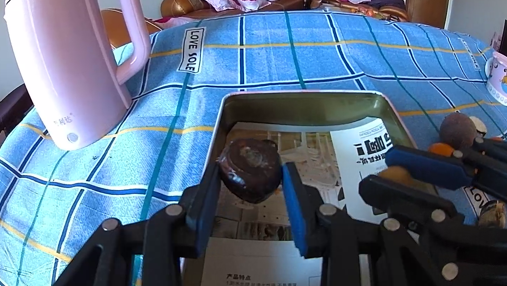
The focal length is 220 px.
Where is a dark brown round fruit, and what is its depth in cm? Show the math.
Pixel: (249, 163)
Edge pixels: (244, 138), (257, 202)
Size in pixels = √((257 - 244)² + (202 - 138)²) = 65 px
Real size ≈ 3.6 cm
Distance = focal length × real size / size in pixels = 220 × 3.6 / 65 = 12.2 cm
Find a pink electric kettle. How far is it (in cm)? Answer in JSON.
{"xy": [72, 76], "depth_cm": 18.0}
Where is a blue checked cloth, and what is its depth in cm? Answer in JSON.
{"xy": [177, 108], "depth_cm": 24.9}
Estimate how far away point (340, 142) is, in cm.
19.2
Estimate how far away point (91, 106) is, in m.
0.207
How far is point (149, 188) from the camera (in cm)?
16.0
